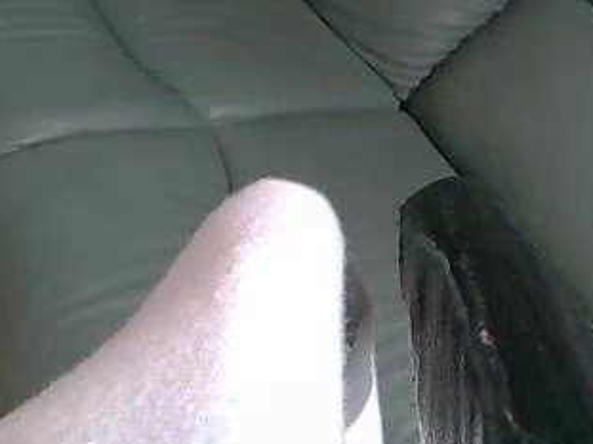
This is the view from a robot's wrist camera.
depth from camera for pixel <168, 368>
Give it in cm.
Approx. 7.1 cm
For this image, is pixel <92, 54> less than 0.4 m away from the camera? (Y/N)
N
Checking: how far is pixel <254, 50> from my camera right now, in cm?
Approx. 81.9 cm
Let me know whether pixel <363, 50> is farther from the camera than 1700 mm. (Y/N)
N
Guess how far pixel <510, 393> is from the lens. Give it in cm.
Approx. 6.3 cm
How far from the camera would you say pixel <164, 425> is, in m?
Approx. 0.069 m
